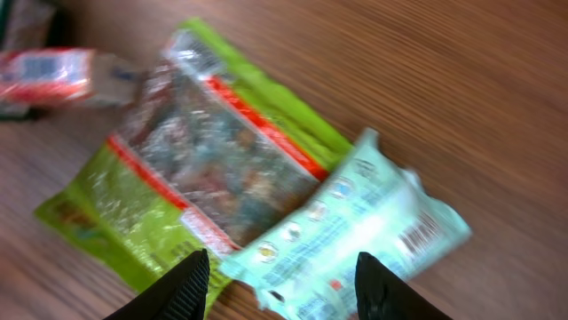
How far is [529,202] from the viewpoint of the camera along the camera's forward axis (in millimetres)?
176

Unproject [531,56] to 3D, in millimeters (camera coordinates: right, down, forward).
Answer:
(152, -62, 173)

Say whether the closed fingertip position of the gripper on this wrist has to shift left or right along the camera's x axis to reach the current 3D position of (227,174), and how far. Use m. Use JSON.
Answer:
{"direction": "left", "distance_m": 0.035}

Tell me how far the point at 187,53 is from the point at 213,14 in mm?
37

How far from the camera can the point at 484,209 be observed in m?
0.180

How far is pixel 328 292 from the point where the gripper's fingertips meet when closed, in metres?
0.091

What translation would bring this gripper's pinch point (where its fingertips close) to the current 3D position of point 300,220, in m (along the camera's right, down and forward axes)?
(0.011, 0.000, 0.071)

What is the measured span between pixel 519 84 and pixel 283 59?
0.148 m

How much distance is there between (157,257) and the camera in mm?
187

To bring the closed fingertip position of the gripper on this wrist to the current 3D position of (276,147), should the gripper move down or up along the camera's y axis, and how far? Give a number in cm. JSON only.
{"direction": "up", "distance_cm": 4.2}

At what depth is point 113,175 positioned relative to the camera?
0.194m

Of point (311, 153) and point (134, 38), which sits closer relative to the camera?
point (311, 153)

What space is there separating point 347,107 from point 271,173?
0.067 metres

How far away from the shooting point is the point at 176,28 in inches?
8.08

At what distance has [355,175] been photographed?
164mm

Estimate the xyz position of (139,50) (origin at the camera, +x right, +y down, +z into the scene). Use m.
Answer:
(-0.104, -0.080, 0.210)

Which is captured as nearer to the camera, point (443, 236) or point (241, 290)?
point (443, 236)

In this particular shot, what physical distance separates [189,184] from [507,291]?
213 mm

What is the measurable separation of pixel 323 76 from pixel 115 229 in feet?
0.563

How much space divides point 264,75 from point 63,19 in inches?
6.50

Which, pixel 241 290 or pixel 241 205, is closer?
pixel 241 205

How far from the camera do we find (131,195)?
19.2 centimetres

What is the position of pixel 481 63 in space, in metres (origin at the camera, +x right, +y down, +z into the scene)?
(0.125, -0.059, 0.177)

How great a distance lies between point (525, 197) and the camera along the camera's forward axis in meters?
0.176

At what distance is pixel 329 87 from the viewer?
19.1cm
